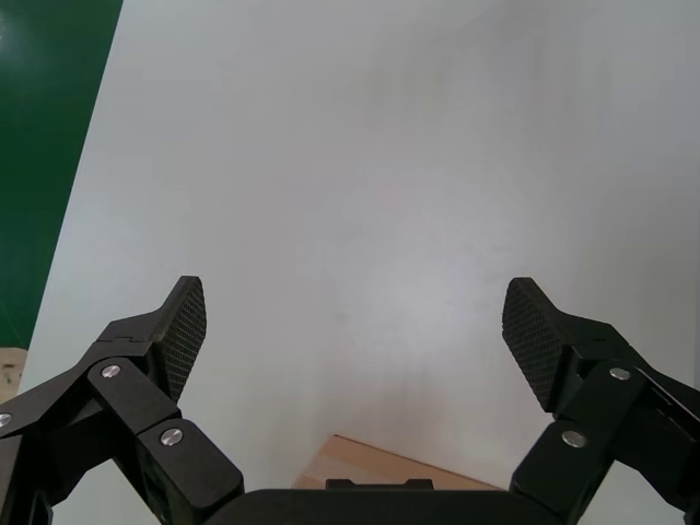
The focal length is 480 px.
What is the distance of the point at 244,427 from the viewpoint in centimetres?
38.8

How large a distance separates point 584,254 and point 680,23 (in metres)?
0.236

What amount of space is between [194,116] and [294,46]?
0.117 meters

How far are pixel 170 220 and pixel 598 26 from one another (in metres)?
0.428

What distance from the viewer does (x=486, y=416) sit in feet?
1.231

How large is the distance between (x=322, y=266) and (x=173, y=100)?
215 mm

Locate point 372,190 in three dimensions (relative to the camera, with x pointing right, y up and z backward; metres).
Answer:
(0.019, 0.063, -0.424)

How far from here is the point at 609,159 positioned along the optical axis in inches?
16.22

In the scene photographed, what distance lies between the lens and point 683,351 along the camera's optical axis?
14.71 inches

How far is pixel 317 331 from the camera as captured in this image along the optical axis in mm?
401

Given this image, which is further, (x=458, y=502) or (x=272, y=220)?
(x=272, y=220)

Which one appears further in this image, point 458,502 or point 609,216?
point 609,216

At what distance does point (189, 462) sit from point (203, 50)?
455mm

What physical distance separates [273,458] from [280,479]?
0.056 ft

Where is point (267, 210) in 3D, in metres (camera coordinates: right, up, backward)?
(-0.075, 0.047, -0.425)

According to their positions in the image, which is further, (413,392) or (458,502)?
(413,392)

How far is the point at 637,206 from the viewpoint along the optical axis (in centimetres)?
39.8

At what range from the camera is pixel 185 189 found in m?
0.430

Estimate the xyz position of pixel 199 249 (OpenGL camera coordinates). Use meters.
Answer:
(-0.135, 0.011, -0.421)

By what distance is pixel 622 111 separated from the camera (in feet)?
1.386

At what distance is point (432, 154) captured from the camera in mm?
429
